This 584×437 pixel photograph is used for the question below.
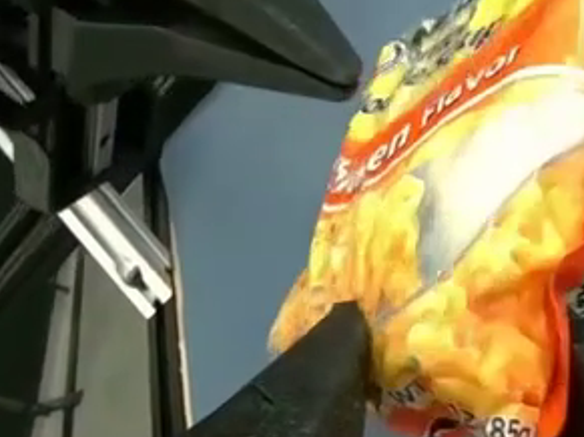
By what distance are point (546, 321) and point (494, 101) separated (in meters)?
0.035

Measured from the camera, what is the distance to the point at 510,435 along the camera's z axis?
81 millimetres

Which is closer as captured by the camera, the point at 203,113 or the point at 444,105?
the point at 444,105

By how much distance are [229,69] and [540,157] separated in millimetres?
121

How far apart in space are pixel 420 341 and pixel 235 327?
0.157 meters

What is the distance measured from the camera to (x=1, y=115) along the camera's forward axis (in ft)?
0.735

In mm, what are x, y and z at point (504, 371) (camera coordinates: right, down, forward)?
(28, 20, 82)

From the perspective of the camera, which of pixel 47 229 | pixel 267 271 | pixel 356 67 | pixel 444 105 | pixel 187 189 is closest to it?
pixel 444 105

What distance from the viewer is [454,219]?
94 mm

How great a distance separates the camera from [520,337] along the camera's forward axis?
83 millimetres

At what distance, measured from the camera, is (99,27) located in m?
0.189

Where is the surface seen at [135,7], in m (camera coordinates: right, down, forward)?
(-0.043, -0.059, 0.193)

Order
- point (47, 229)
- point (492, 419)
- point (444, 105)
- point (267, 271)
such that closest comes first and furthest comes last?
point (492, 419) < point (444, 105) < point (267, 271) < point (47, 229)

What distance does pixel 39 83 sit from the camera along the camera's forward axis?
0.221 meters

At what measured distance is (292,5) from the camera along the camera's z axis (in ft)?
0.594

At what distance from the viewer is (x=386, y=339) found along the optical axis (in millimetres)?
96

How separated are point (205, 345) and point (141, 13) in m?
0.121

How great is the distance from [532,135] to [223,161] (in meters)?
0.227

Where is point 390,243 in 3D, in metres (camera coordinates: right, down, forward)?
(0.016, 0.004, 0.105)

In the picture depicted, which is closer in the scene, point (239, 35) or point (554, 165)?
point (554, 165)

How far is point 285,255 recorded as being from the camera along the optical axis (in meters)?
0.235

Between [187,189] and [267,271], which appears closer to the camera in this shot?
[267,271]
